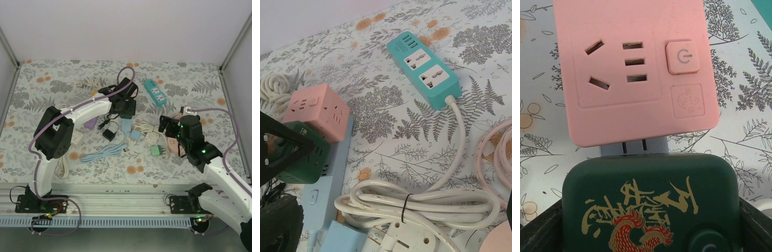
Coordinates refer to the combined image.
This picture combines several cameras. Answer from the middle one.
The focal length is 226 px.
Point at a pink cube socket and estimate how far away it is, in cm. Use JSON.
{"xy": [317, 111], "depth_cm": 27.7}
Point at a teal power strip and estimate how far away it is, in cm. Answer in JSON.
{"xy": [425, 71], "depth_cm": 32.6}
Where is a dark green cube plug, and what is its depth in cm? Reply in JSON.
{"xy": [299, 158], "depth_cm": 23.5}
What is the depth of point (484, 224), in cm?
20.9
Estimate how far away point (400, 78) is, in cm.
38.0
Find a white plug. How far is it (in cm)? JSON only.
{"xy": [413, 242], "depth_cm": 23.1}
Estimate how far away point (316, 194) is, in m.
0.288
